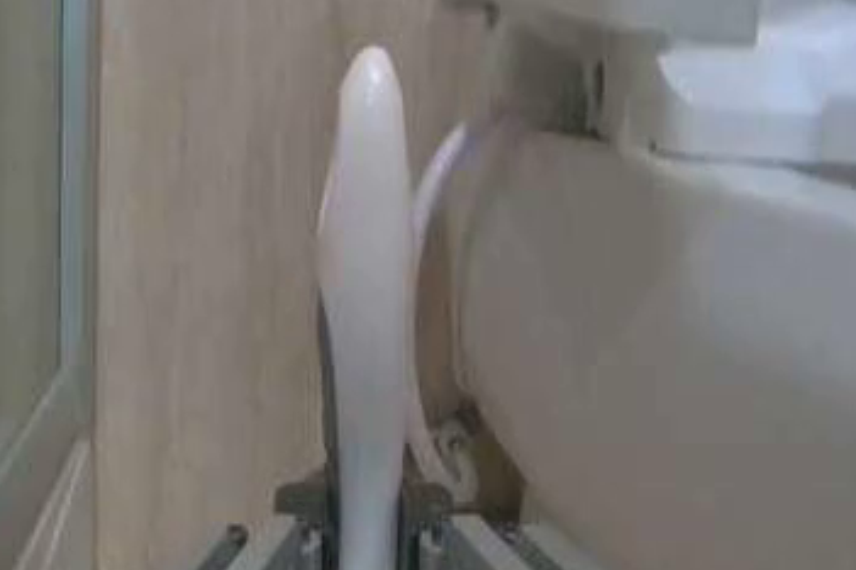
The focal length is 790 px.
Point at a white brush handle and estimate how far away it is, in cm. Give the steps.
Pixel: (369, 298)
Edge pixels: (325, 322), (408, 322)
Span in pixels = 408 − 325 = 83 px
True span ≈ 1.9 cm
Distance from the camera = focal length × true span / span in pixels = 790 × 1.9 / 83 = 18.1 cm
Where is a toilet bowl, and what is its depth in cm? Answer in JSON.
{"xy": [813, 446], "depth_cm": 32.3}
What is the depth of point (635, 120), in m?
0.465
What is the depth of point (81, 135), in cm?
81.0
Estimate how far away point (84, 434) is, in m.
0.825
